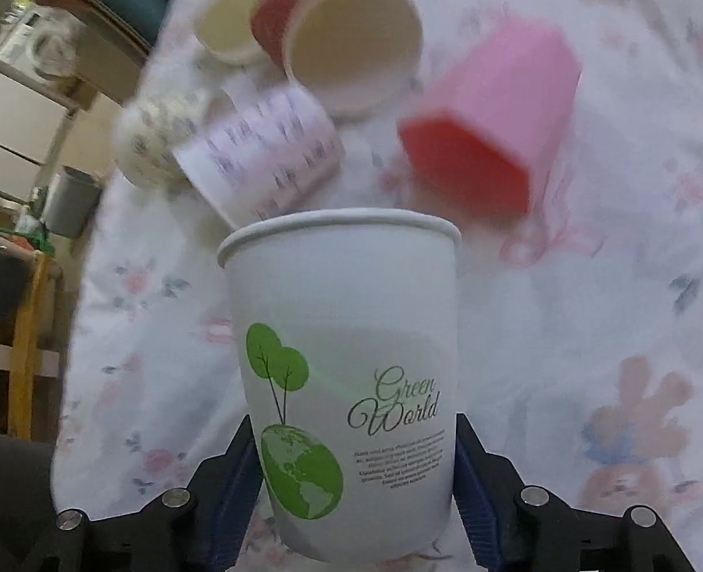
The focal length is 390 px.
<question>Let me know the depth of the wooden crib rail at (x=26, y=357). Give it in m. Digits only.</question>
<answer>1.005</answer>
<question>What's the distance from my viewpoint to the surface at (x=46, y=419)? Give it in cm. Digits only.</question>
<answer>108.5</answer>
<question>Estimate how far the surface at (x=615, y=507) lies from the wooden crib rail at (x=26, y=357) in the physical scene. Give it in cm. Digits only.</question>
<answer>157.0</answer>
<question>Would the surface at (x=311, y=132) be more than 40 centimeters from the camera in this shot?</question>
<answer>No</answer>
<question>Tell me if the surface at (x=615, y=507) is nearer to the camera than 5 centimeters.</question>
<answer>No</answer>
